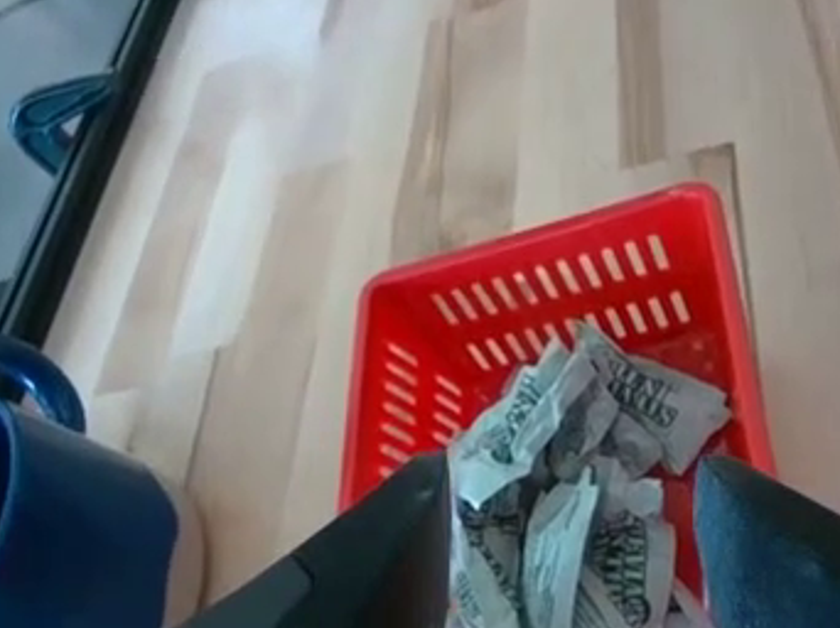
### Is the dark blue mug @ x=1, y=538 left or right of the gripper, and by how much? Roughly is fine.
It's 0.15 m left.

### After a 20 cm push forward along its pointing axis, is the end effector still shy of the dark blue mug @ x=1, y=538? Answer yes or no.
no

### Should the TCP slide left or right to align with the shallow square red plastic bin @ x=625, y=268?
I'm going with right.

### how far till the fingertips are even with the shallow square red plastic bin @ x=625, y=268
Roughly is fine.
Roughly 0.14 m ahead of the tips.

